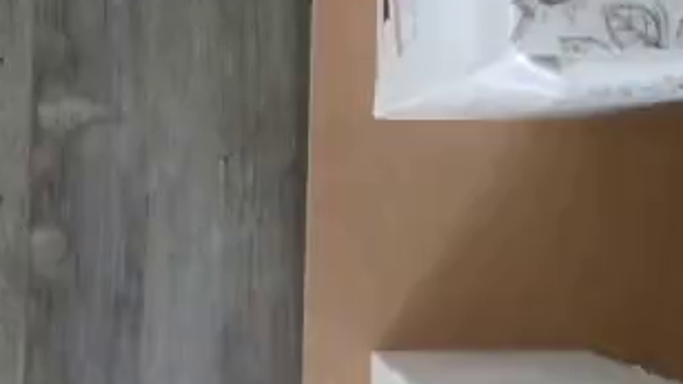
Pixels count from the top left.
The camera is 408 mm above the shelf.
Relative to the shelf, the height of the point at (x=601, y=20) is 185 mm.
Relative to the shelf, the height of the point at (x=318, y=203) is 0 mm.
